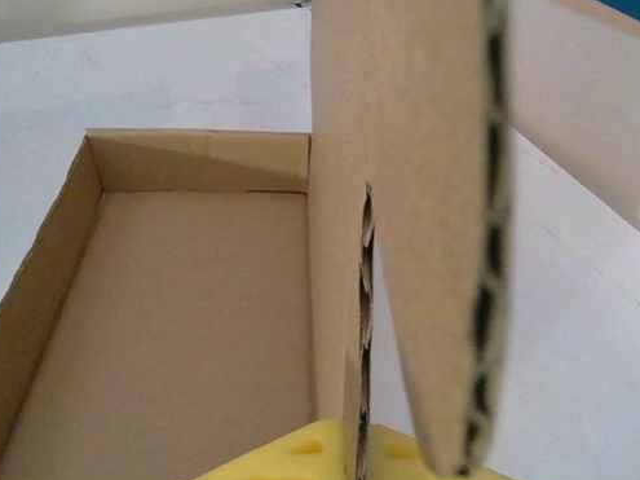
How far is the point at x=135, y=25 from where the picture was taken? Approximately 0.669 m.
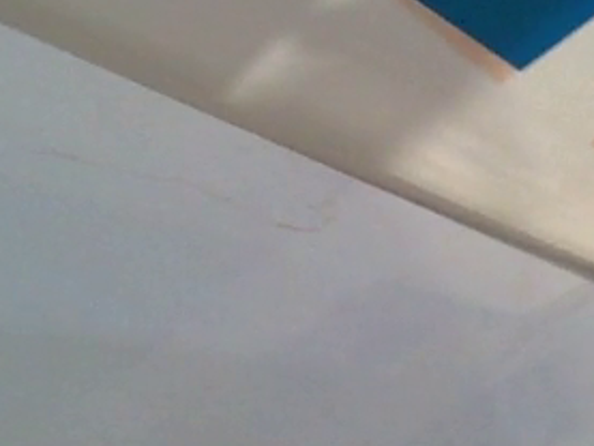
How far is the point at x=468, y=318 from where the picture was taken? Approximately 0.608 m.
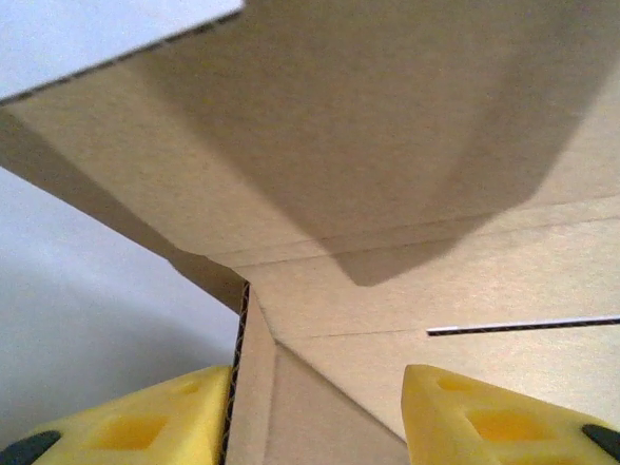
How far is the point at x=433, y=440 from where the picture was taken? Approximately 0.071 m.
